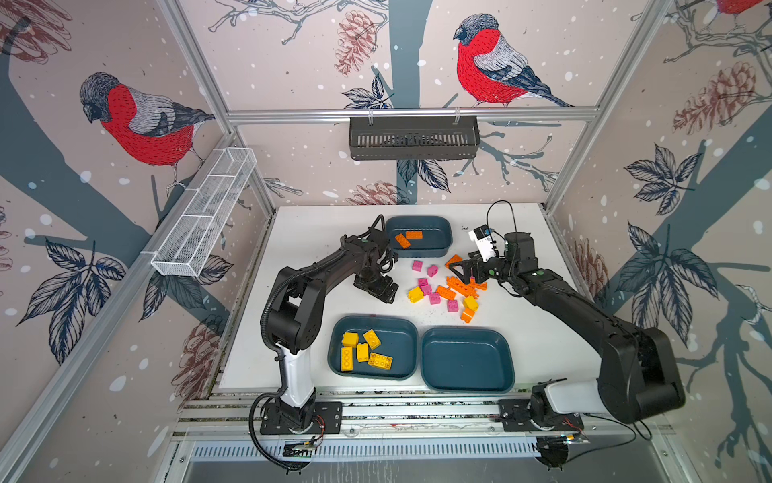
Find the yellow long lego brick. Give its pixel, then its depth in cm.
(346, 353), 84.9 cm
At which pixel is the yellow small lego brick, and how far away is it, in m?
(471, 303), 0.942 m
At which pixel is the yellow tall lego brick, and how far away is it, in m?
(362, 349), 0.839 m
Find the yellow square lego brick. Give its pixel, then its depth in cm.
(416, 295), 95.8 cm
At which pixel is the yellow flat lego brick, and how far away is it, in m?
(370, 337), 0.874 m
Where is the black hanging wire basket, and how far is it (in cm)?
(415, 139), 109.0 cm
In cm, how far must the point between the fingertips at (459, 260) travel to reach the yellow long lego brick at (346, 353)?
42.7
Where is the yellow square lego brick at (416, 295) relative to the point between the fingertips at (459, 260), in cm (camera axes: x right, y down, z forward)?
-12.1, 12.3, 8.8
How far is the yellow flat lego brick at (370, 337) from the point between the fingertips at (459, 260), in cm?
35.1
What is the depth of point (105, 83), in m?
0.59
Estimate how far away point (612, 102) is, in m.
0.92
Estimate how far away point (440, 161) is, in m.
1.15
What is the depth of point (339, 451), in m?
0.70
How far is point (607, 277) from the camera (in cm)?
93.6
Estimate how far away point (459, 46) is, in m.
0.86
